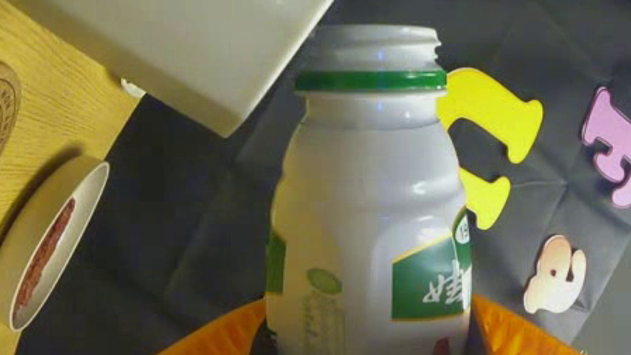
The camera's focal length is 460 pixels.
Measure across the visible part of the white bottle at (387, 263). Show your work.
Actual size ≈ 5.0 cm
Endpoints: (268, 256), (470, 268)
Size in the image = √((470 − 268)² + (268 − 256)²) = 202 px
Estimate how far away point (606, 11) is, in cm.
142.1
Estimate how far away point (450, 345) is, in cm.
10.5
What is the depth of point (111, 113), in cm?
46.2
